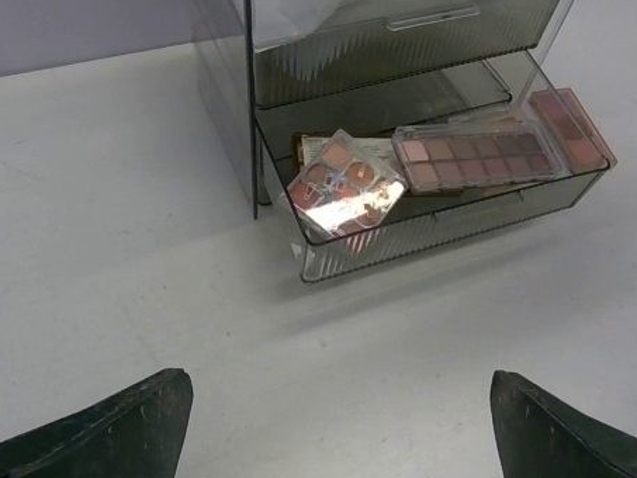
the colourful palette seen at (445,158) forward separation from the gripper tips along the gripper's axis: 273 mm
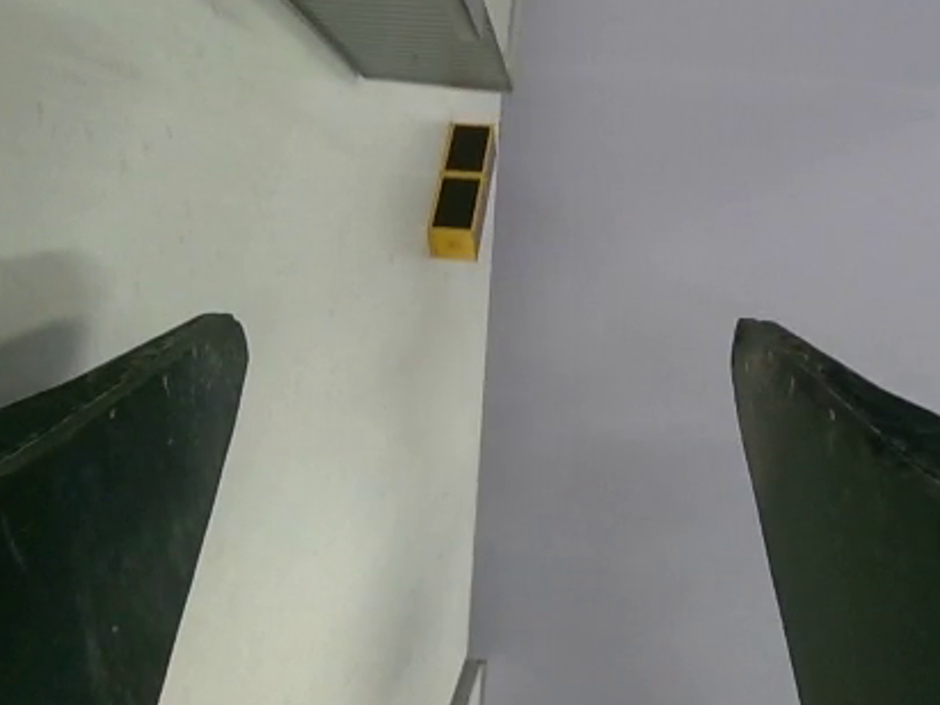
the small yellow-and-black block seen at (453,232) forward separation from the gripper tips along the gripper's axis: 193 mm
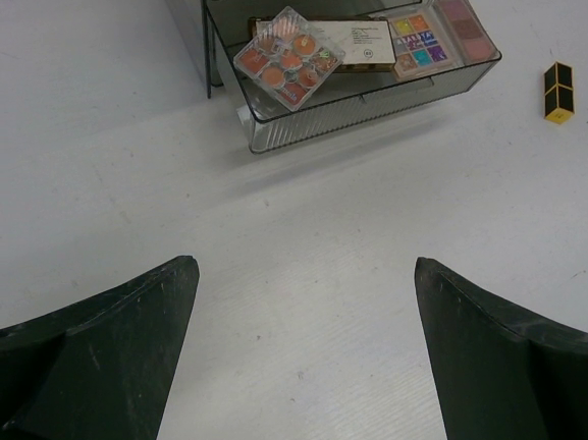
the colourful palette seen at (422,50) forward separation from the gripper tips along the gripper's axis: 299 mm
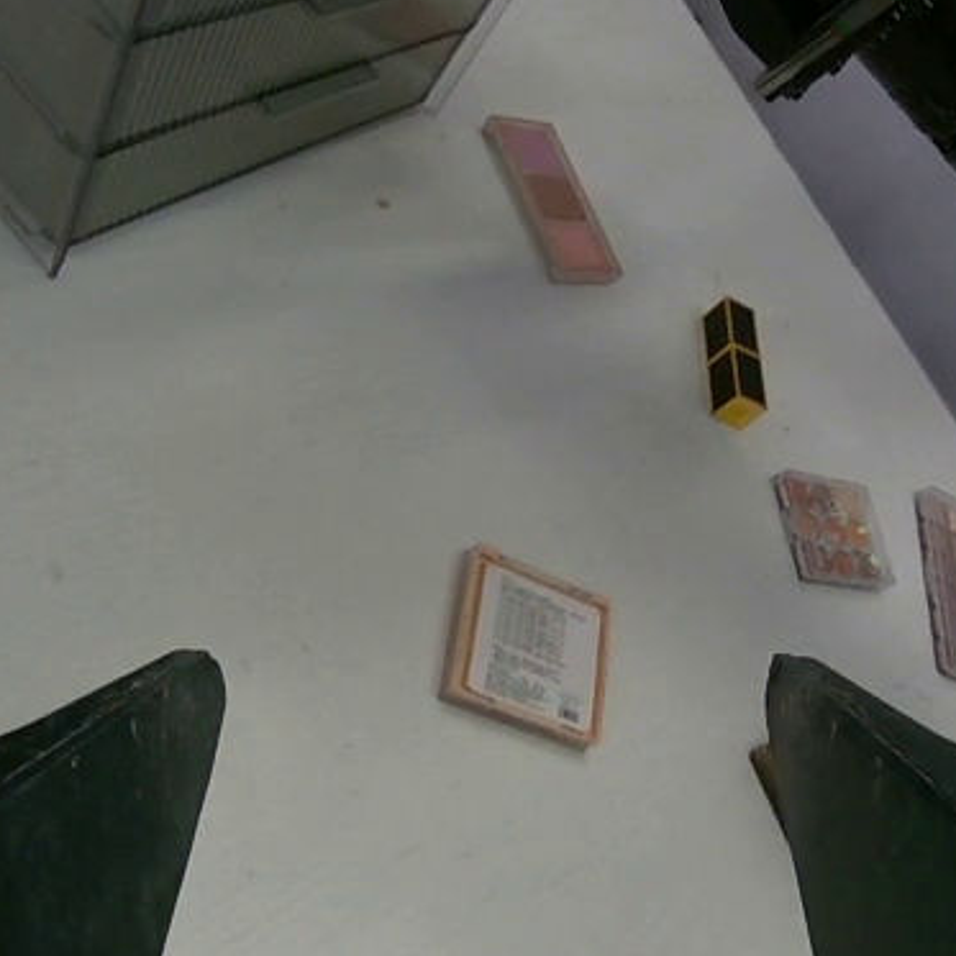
the pink palette seen at (570,234) forward separation from the gripper tips along the gripper's axis: 407 mm
